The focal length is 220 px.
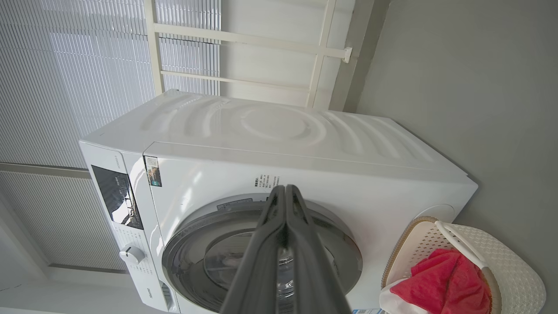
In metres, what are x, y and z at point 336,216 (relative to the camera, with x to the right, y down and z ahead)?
(0.131, 0.096, 0.483)

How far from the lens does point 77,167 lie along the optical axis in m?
1.605

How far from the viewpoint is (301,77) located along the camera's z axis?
132.1 centimetres

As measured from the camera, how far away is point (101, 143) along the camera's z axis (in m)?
0.403

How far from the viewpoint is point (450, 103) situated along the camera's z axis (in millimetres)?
583

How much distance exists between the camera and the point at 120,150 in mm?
395

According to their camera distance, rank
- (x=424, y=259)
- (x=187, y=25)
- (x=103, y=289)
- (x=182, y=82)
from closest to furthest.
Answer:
(x=424, y=259), (x=187, y=25), (x=182, y=82), (x=103, y=289)

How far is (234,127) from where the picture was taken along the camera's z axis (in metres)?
0.554

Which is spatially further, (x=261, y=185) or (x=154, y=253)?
(x=154, y=253)

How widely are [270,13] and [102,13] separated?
0.934 meters

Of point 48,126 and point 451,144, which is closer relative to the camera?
point 451,144

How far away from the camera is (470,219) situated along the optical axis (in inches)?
19.44

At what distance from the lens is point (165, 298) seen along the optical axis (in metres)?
0.659

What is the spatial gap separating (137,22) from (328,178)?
1427 mm

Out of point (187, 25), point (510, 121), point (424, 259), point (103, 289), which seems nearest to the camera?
point (510, 121)

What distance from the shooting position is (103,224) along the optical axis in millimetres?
1825

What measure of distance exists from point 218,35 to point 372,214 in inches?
47.19

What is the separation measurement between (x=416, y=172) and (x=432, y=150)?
0.188m

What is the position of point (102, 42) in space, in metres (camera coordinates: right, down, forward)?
(-1.030, -0.770, 1.202)

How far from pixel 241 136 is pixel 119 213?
1.092ft

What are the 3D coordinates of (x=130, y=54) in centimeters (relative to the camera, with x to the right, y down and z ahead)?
(-88.1, -70.9, 123.8)

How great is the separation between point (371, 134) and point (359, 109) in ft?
1.906

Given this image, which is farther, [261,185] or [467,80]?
[467,80]
